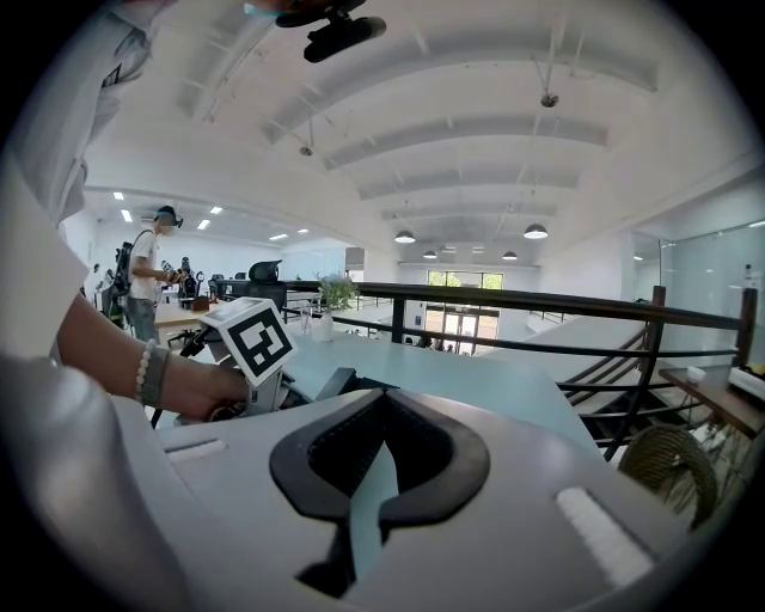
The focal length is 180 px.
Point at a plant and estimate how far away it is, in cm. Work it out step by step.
Pixel: (338, 289)
Endpoints: (319, 293), (355, 293)
Size in the image = 355 − 319 = 36 px
Real size ≈ 16.6 cm
Depth = focal length × real size ÷ size in the image = 180 × 16.6 ÷ 36 = 83.0 cm
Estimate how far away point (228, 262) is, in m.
4.599
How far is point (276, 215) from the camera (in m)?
3.337
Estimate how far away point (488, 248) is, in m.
5.428
